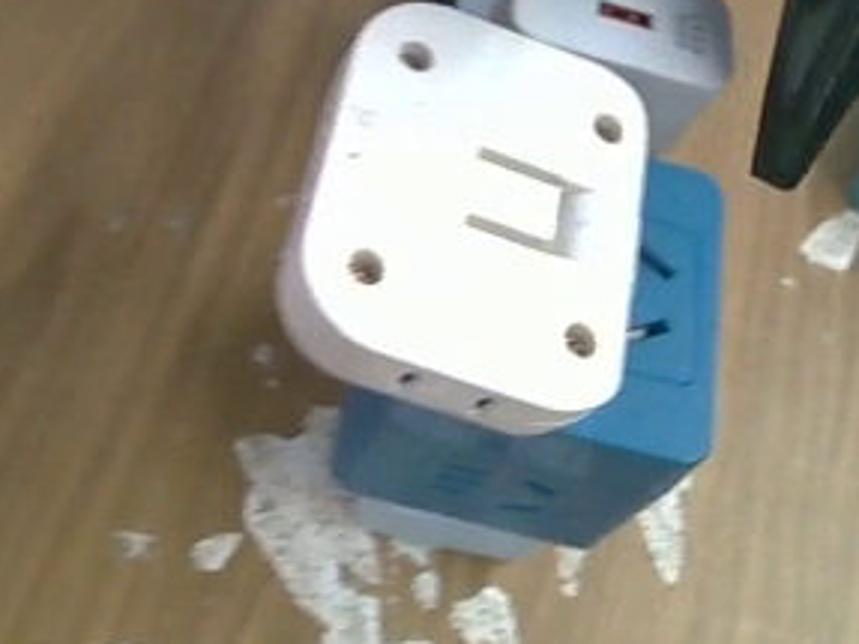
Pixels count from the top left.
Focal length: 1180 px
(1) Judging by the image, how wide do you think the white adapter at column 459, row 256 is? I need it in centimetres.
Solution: 5.6 centimetres
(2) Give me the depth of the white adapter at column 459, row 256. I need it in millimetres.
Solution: 181 millimetres
